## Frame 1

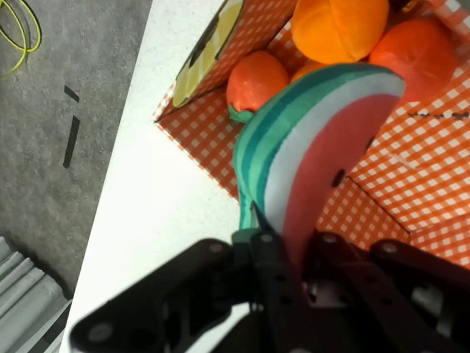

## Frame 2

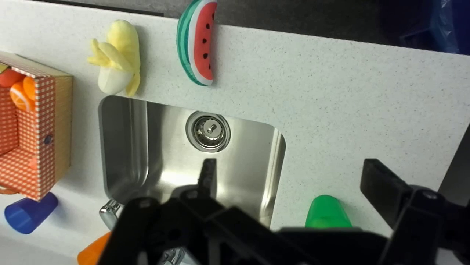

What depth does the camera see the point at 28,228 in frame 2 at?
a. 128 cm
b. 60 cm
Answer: b. 60 cm
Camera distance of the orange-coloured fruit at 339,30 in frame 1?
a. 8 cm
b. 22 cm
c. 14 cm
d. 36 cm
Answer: b. 22 cm
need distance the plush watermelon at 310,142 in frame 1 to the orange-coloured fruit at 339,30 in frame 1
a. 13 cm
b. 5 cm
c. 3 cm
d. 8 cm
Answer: a. 13 cm
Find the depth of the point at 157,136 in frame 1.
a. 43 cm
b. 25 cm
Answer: a. 43 cm
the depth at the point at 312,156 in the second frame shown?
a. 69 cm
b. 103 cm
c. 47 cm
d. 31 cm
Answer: c. 47 cm
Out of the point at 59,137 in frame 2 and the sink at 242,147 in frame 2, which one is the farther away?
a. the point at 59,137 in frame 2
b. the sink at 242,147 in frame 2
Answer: b. the sink at 242,147 in frame 2
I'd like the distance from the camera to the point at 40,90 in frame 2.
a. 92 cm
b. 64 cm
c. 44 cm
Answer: c. 44 cm
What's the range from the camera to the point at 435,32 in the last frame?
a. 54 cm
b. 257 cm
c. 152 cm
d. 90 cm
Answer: a. 54 cm
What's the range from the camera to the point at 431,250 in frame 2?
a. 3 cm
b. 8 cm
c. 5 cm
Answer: b. 8 cm
